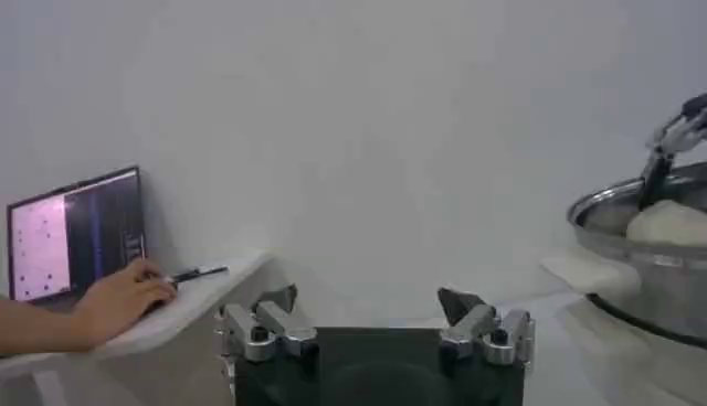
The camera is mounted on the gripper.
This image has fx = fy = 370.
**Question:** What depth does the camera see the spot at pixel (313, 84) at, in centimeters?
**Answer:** 70.2

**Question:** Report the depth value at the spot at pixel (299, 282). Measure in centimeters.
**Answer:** 77.3

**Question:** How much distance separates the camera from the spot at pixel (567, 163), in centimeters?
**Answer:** 63.8

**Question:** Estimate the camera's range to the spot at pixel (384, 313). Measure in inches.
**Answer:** 29.5

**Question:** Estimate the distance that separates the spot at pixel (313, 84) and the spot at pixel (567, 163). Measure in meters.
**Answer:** 0.485

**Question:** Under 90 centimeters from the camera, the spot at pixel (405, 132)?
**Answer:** yes

